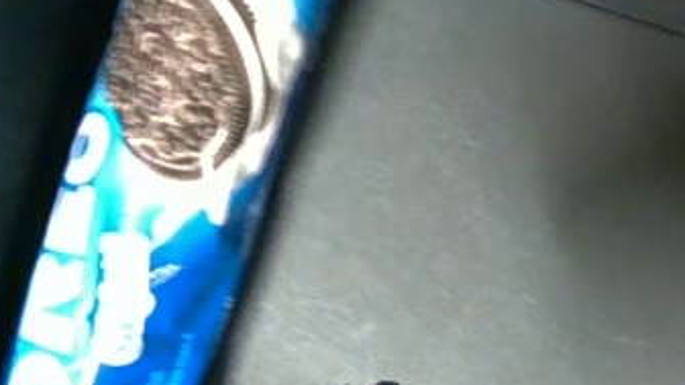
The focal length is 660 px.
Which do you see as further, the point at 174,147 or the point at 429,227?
the point at 429,227

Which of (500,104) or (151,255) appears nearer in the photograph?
(151,255)

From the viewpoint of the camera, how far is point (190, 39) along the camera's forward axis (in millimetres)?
139

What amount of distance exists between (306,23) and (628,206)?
9.1cm

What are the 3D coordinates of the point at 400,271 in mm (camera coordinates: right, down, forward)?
(16, 21, 177)

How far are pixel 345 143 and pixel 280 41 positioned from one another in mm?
40

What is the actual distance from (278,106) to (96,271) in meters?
0.055

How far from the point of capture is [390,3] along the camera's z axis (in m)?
0.173

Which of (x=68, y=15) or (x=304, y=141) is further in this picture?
(x=304, y=141)

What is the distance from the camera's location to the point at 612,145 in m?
0.164

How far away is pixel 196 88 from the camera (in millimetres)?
141

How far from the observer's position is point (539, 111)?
0.167 m

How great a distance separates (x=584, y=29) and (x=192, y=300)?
11.6cm

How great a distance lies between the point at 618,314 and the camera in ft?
0.545

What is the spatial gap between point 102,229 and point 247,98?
4.3cm

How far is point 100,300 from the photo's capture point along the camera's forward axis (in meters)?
0.149

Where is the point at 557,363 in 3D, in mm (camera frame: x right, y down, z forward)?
(56, 44, 170)

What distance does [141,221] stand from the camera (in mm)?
146

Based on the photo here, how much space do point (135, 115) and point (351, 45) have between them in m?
0.062

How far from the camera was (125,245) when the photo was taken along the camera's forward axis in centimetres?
14.7

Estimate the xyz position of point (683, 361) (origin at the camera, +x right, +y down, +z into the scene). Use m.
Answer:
(0.086, 0.042, 0.164)
